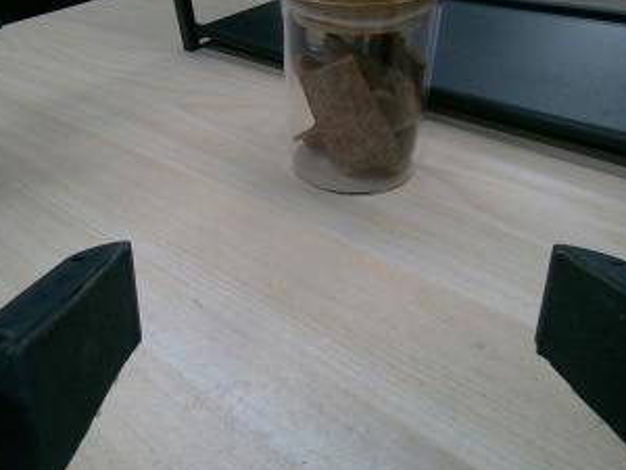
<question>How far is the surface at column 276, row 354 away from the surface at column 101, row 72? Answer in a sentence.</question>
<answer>A straight line from the surface at column 276, row 354 to the surface at column 101, row 72 would be 28.2 cm long.</answer>
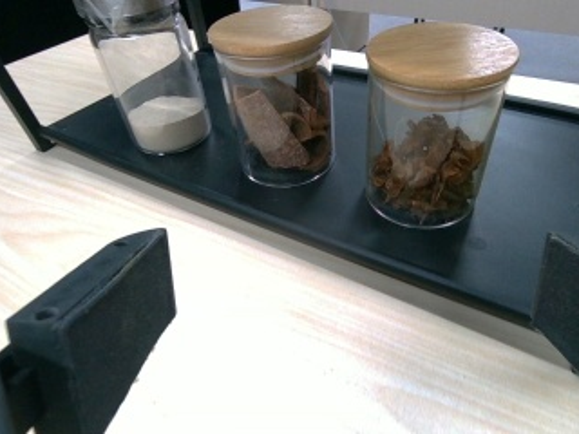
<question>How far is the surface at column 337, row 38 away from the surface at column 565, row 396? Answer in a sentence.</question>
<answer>A straight line from the surface at column 337, row 38 to the surface at column 565, row 396 would be 185.4 cm long.</answer>
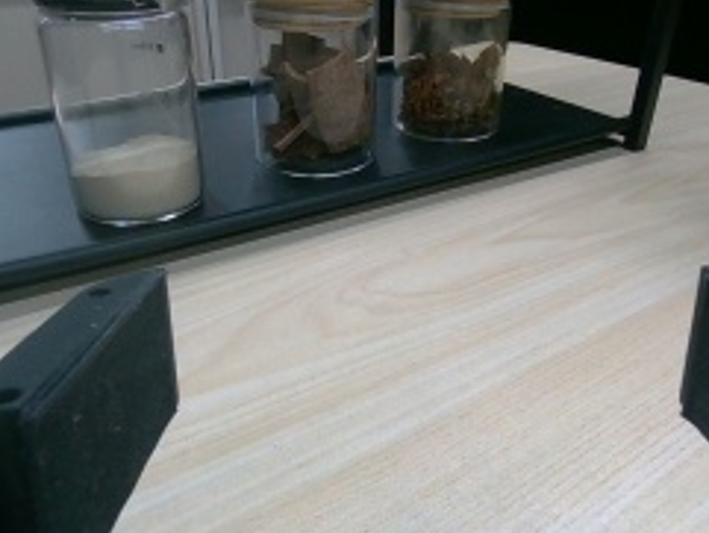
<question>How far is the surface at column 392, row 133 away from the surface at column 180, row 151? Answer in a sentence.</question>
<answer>A straight line from the surface at column 392, row 133 to the surface at column 180, row 151 would be 15.1 cm long.</answer>
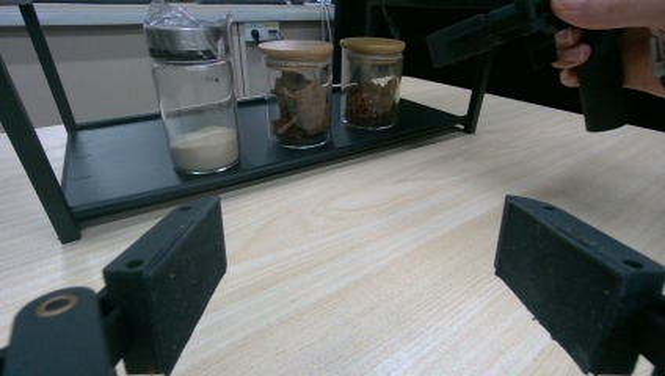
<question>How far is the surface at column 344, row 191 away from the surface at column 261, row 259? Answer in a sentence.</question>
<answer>A straight line from the surface at column 344, row 191 to the surface at column 261, row 259 would be 9.5 cm long.</answer>
